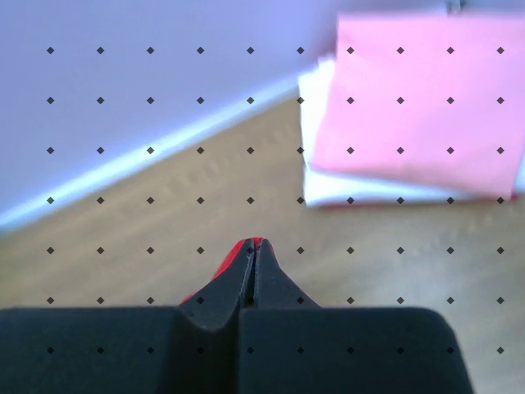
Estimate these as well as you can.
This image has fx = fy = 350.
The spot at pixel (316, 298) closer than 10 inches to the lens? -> No
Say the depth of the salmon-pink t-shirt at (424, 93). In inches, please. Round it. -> 16 inches
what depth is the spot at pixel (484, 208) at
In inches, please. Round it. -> 16 inches
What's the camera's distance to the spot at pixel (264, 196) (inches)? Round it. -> 20 inches
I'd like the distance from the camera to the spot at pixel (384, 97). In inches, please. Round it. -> 16 inches
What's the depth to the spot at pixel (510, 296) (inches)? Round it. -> 15 inches
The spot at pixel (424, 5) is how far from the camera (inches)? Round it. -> 20 inches
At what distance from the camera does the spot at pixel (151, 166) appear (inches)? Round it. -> 23 inches
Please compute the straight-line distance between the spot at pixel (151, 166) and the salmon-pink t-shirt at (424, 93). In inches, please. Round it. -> 17 inches
